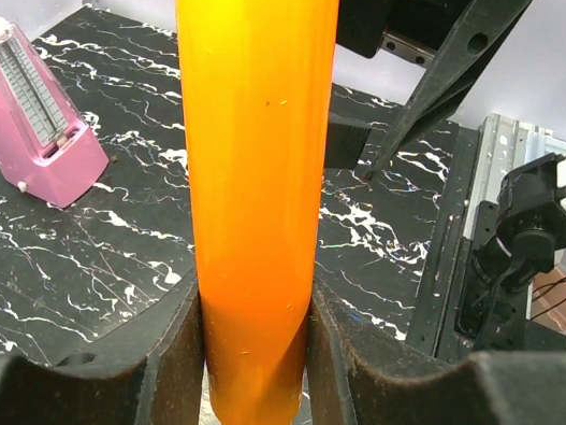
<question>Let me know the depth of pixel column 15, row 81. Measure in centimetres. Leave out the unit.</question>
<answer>40.7</answer>
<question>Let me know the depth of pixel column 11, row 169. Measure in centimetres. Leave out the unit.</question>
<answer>48.6</answer>
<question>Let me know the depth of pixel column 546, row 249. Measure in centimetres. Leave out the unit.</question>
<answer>39.9</answer>
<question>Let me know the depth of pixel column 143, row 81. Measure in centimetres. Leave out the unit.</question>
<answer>65.9</answer>
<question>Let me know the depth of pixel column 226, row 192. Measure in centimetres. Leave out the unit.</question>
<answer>9.1</answer>
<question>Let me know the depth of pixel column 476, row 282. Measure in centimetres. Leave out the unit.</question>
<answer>49.1</answer>
